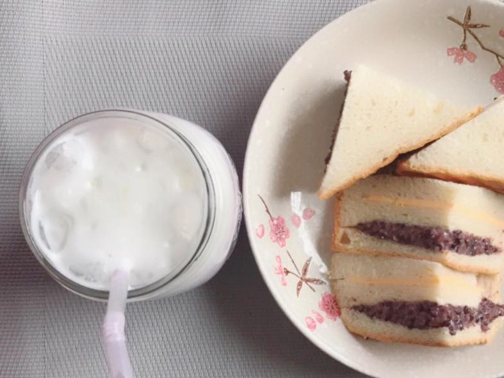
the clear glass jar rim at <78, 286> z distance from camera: 44 cm
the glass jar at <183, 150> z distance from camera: 44 cm
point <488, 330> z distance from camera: 50 cm
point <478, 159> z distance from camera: 50 cm
